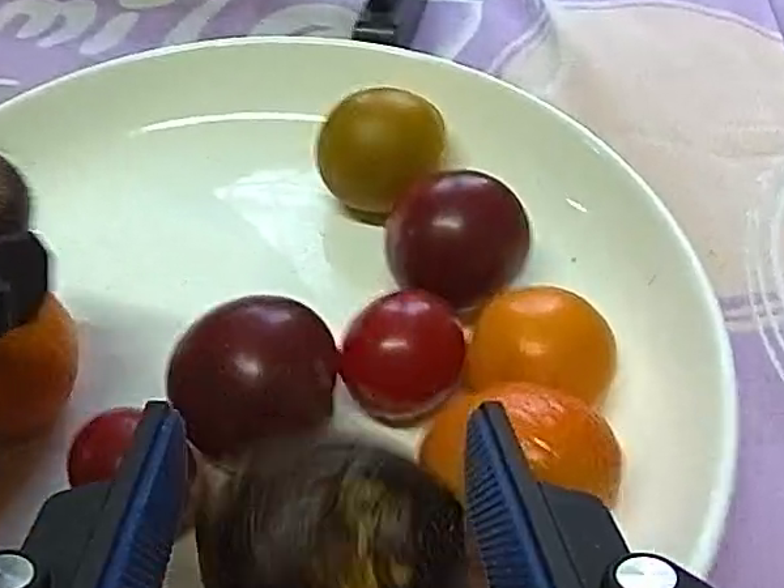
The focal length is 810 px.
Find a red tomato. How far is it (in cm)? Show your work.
Position in the image: (403, 353)
Edge pixels: (357, 401), (449, 309)
Span in the image = √((449 - 357)² + (401 - 309)²) = 130 px
Actual span ≈ 3.1 cm
Depth = focal length × actual span / span in the image = 810 × 3.1 / 130 = 19.3 cm
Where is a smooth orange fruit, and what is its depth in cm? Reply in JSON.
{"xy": [18, 376], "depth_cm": 18.4}
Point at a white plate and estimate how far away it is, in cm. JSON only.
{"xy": [171, 175], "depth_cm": 27.1}
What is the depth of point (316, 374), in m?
0.177
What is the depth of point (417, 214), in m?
0.210
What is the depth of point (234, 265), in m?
0.244
